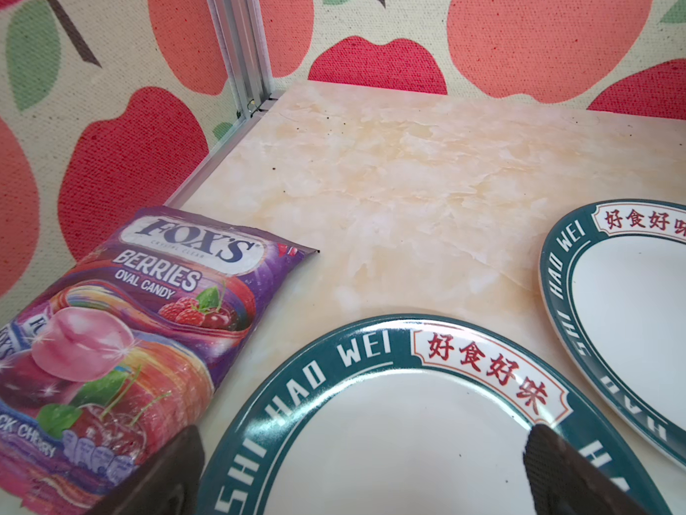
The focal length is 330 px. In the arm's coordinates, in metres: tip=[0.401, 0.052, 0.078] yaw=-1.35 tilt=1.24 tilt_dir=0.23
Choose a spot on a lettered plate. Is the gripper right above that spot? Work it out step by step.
Lettered plate: at (401, 478)
Going straight down, the gripper lands at: (366, 492)
Gap right in the picture ~ 0.014 m
Gap up in the picture ~ 0.004 m
Picture right, in the arm's axes = (cos(yaw), sin(yaw)) = (cos(-1.35), sin(-1.35)) = (0.219, -0.976)
Picture up, in the arm's axes = (-sin(yaw), cos(yaw)) = (0.976, 0.219)
Move = gap right * picture right + gap up * picture up = 0.014 * (0.219, -0.976) + 0.004 * (0.976, 0.219) = (0.007, -0.013) m
Target = tip + move = (0.401, 0.052) + (0.007, -0.013) = (0.408, 0.039) m
Distance to move = sqrt(0.007**2 + (-0.013)**2) = 0.015 m
Lined up (within 0.02 m)? 0.015 < 0.02, so yes
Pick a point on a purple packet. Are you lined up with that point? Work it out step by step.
Purple packet: at (102, 351)
Going straight down, the gripper lands at: (366, 492)
Gap right in the picture ~ -0.121 m
Gap up in the picture ~ 0.048 m
Picture right, in the arm's axes = (cos(yaw), sin(yaw)) = (cos(-1.35), sin(-1.35)) = (0.219, -0.976)
Picture up, in the arm's axes = (-sin(yaw), cos(yaw)) = (0.976, 0.219)
Move = gap right * picture right + gap up * picture up = -0.121 * (0.219, -0.976) + 0.048 * (0.976, 0.219) = (0.020, 0.129) m
Target = tip + move = (0.401, 0.052) + (0.020, 0.129) = (0.421, 0.181) m
Distance to move = sqrt(0.020**2 + 0.129**2) = 0.131 m
Lined up (within 0.02 m)? 0.131 >= 0.02, so no
